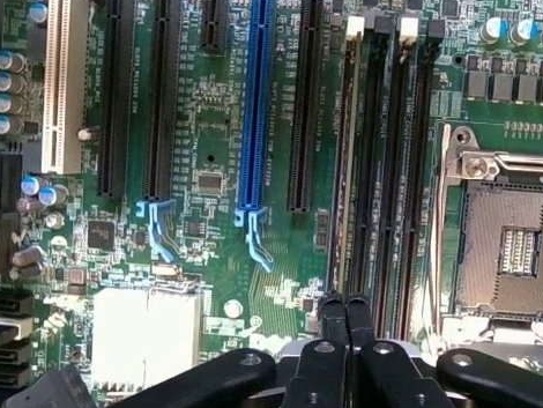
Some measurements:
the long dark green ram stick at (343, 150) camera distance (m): 0.191
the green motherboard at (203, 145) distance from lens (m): 0.200
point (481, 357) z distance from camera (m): 0.102
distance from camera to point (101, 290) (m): 0.211
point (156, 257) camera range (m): 0.206
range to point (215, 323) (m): 0.206
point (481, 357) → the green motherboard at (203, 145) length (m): 0.139
